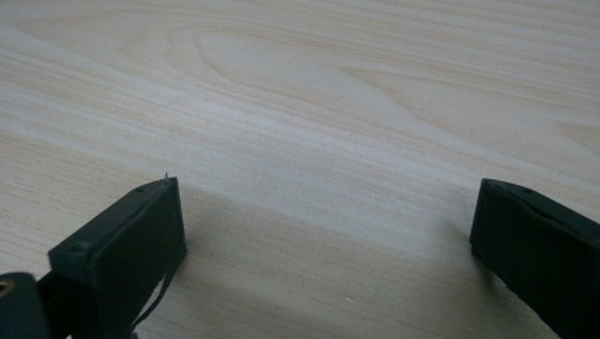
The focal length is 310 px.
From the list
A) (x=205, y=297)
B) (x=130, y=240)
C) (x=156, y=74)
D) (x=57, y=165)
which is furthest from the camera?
(x=156, y=74)

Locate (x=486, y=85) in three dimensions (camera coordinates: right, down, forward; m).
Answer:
(0.078, -0.035, 0.128)

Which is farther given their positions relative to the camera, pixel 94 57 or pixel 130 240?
pixel 94 57

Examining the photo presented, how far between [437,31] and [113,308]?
15.9 centimetres

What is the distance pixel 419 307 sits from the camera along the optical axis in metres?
0.089

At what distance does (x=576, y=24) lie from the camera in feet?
0.474

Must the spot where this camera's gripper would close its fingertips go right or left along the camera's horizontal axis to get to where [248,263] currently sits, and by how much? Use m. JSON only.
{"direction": "left", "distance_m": 0.025}

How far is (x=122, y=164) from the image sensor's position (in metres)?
0.111

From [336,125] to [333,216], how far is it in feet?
0.122

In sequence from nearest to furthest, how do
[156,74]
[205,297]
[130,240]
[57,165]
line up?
[130,240] → [205,297] → [57,165] → [156,74]

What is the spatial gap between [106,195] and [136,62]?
0.207 ft

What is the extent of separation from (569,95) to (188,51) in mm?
162

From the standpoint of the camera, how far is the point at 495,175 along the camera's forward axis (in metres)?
0.108

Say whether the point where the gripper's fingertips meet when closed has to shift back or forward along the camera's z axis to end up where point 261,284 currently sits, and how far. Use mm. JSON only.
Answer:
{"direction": "back", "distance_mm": 20}

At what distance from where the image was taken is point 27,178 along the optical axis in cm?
10.9

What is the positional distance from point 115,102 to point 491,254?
0.465ft

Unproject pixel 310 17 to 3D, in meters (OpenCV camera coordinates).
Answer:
(0.005, -0.073, 0.148)

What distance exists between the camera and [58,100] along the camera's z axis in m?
0.125

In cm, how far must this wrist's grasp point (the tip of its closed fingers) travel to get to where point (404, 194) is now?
2.8

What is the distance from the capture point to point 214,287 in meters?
0.092

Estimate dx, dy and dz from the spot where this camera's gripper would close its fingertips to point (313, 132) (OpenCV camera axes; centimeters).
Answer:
(-0.4, -2.1, 0.5)

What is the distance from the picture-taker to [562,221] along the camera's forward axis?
2.45 inches

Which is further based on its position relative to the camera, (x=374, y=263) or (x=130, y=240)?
(x=374, y=263)

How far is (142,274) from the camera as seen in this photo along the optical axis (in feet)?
0.217

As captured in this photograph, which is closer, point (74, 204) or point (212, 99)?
point (74, 204)

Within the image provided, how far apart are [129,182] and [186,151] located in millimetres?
22

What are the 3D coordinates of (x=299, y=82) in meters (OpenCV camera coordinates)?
(0.000, -0.036, 0.129)
